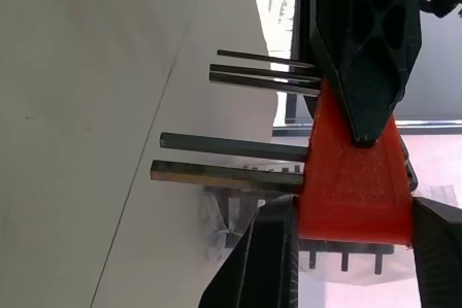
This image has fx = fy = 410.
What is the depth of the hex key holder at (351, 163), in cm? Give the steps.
Real size ≈ 2.3 cm
Edges: (306, 161), (404, 166)
Size in the image = √((404 - 306)² + (166 - 161)²) = 98 px
Depth = focal length · real size / size in the image = 410 · 2.3 / 98 = 9.6 cm
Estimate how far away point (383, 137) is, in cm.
10.1
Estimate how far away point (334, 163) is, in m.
0.100
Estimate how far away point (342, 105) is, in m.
0.101
